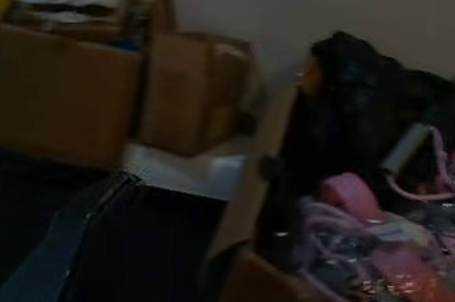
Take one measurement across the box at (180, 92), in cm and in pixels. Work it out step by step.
Actual size ≈ 18.0 cm
Edges: (147, 87), (239, 101)
Size in pixels = sqrt((239 - 147)^2 + (101 - 87)^2) = 93 px
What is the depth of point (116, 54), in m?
0.920
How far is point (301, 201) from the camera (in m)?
0.744
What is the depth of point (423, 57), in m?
0.936
